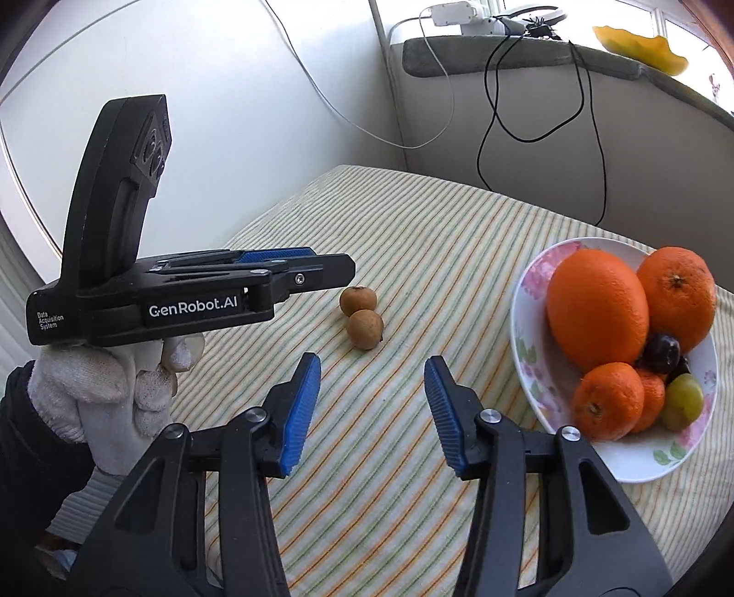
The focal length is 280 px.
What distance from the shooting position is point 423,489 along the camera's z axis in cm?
11.9

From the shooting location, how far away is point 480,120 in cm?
39.7

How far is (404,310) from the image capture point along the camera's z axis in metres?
0.207

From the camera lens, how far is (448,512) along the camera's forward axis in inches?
4.21

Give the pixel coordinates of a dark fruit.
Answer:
(663,352)

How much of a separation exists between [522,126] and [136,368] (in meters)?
0.540

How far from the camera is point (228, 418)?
17.0 cm

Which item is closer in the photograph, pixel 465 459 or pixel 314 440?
pixel 465 459

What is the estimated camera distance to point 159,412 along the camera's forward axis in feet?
0.376

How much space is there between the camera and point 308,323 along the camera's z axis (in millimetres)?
218

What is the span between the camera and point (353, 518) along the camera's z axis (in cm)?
11.4

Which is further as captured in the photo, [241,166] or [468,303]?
[241,166]

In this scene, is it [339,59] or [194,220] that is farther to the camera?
[339,59]

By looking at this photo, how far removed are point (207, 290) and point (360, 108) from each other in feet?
1.584

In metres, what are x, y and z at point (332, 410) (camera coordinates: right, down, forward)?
(-0.023, 0.074, 0.163)

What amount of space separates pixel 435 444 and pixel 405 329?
0.084 meters

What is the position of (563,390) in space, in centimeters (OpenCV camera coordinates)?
(10.7, 5.5, 12.2)

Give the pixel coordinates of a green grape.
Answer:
(684, 395)

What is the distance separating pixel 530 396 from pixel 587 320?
0.159ft

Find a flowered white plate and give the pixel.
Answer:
(528, 322)
